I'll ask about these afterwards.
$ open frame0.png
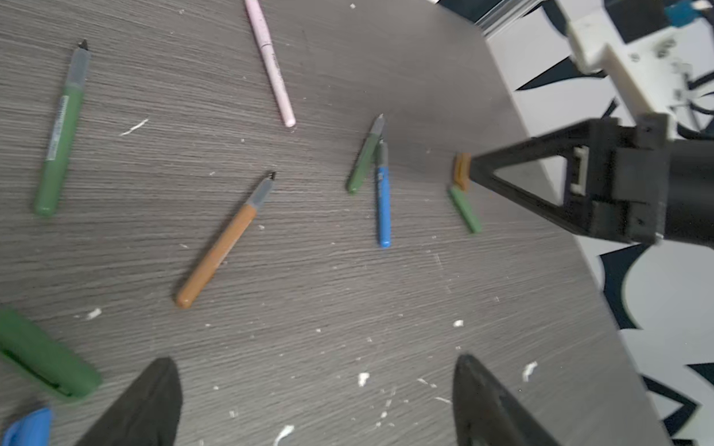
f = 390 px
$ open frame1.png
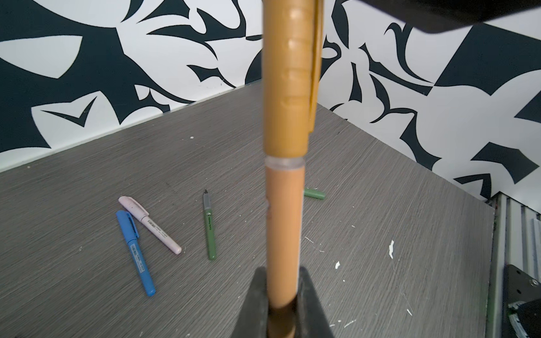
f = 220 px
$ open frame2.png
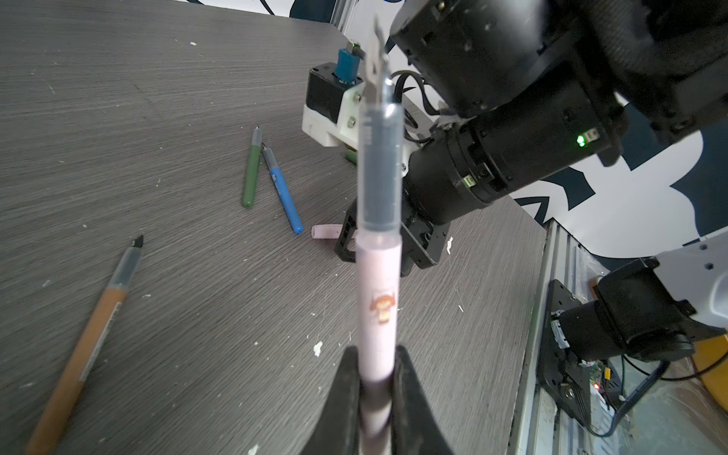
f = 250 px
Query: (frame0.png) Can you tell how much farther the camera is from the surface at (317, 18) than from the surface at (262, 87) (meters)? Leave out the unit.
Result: 0.101
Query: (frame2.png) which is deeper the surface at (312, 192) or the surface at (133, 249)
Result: surface at (312, 192)
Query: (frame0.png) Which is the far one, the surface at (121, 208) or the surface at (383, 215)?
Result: surface at (383, 215)
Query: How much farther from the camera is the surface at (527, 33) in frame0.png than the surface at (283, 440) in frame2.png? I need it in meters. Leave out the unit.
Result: 0.634
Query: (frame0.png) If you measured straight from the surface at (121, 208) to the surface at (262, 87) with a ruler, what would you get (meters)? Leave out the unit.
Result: 0.170
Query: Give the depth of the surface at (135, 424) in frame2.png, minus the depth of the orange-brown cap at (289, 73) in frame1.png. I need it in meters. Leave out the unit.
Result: 0.097
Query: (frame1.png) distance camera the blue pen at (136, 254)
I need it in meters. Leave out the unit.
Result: 0.316
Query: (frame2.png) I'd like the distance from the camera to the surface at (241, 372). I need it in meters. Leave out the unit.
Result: 0.185
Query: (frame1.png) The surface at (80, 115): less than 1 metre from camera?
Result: yes
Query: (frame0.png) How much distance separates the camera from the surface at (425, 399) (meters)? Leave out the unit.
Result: 0.352
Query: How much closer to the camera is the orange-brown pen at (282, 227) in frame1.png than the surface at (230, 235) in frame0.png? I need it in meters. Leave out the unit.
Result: 0.197
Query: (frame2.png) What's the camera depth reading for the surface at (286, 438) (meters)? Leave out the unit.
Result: 0.176
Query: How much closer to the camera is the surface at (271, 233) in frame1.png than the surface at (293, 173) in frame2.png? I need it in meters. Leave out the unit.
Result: 0.249
